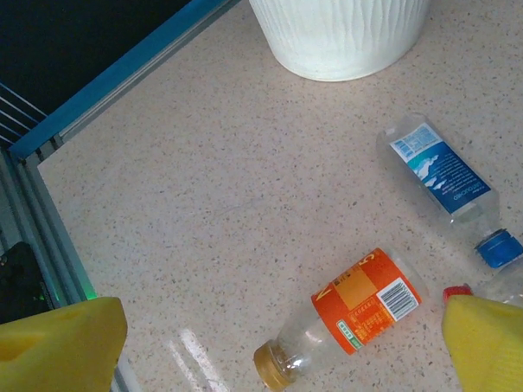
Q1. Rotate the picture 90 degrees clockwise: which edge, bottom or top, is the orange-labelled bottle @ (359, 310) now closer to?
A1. bottom

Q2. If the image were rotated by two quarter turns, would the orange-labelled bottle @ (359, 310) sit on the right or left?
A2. left

